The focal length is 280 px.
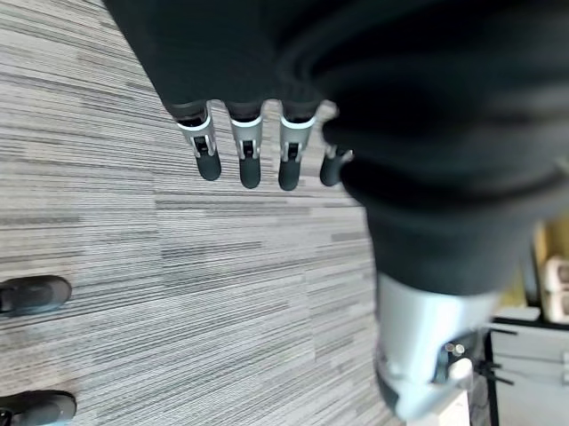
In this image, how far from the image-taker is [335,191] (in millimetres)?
939

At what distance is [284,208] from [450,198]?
0.757 m

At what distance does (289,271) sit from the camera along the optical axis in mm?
799

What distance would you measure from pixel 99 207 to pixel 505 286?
2.023 feet

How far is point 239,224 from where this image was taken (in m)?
0.712

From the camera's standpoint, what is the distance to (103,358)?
0.518 meters

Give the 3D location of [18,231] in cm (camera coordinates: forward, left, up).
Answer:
(45.1, 44.9, -0.3)

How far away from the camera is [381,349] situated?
11.8cm

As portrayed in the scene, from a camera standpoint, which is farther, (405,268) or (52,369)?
(52,369)

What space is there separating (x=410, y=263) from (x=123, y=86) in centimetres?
67.1

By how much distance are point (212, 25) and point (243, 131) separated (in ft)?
0.283

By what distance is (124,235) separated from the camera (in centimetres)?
54.8

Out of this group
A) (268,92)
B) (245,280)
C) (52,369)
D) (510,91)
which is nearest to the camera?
(510,91)

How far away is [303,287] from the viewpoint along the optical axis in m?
0.826

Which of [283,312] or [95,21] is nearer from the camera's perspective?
[95,21]

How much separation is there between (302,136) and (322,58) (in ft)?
0.233

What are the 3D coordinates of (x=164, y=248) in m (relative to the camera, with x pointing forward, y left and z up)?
(0.592, 0.271, -0.041)

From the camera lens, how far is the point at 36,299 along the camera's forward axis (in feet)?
1.496

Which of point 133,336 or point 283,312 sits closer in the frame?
point 133,336

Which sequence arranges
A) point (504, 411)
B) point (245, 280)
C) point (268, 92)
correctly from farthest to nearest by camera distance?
point (504, 411) > point (245, 280) > point (268, 92)

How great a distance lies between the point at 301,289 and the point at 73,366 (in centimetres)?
53.9

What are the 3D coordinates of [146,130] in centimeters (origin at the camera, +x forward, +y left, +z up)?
(57.4, 30.0, 20.4)

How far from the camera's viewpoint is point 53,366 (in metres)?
0.473
